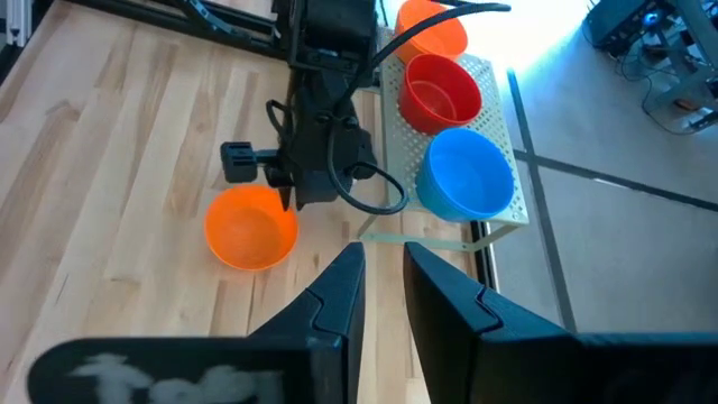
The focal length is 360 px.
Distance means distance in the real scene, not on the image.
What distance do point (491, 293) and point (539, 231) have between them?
6.935 feet

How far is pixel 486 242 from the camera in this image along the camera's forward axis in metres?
0.604

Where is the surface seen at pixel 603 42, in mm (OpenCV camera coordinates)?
(2121, -1361, 3116)

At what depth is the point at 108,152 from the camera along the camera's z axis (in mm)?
494

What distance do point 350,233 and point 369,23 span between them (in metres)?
0.324

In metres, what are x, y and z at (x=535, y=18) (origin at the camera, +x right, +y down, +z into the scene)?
(1.494, -1.518, 3.031)

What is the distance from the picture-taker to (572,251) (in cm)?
197.8

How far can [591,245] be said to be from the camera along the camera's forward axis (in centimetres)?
205.2

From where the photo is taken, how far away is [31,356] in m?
0.377

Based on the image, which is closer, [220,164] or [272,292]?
[272,292]

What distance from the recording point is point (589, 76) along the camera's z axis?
2.893 m

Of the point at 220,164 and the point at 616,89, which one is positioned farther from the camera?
the point at 616,89

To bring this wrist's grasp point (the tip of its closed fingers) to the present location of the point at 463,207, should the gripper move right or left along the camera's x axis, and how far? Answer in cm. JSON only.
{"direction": "right", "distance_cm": 10.9}

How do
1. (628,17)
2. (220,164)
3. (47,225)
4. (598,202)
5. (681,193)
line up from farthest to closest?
(628,17) → (681,193) → (598,202) → (220,164) → (47,225)

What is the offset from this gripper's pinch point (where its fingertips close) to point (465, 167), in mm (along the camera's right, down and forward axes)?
(132, -61, 375)

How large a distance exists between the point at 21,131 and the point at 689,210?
344.8 cm

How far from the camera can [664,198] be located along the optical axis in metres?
2.504

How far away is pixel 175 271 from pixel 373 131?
40.0 cm

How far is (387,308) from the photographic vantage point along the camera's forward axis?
0.537 meters

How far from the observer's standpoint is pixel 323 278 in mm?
80

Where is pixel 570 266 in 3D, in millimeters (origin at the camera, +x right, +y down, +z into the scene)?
(1133, 355, 1928)

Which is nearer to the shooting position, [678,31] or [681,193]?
[681,193]

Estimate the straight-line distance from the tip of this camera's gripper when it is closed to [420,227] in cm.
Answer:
51.8

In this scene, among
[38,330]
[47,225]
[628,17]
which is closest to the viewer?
[38,330]

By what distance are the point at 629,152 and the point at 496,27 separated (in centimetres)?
133.4

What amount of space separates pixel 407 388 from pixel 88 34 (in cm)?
70.9

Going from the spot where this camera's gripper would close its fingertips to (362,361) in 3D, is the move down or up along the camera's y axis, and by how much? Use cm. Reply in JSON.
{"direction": "down", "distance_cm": 20.0}
